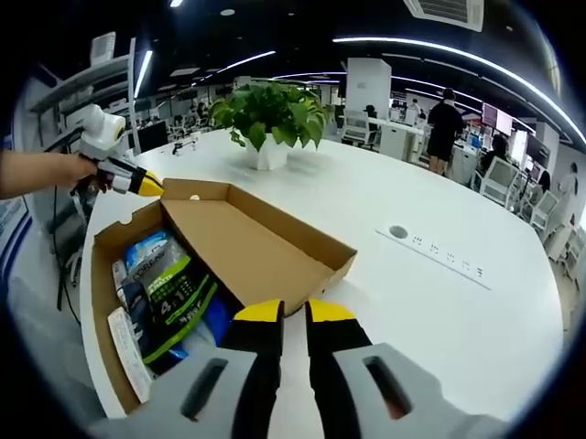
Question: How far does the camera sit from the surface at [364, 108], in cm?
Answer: 452.8

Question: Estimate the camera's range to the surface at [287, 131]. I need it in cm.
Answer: 50.6

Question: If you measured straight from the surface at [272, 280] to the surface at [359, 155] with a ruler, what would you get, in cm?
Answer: 75.6

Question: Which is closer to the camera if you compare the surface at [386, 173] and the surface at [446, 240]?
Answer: surface at [446, 240]

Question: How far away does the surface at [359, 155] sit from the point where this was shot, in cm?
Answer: 79.4

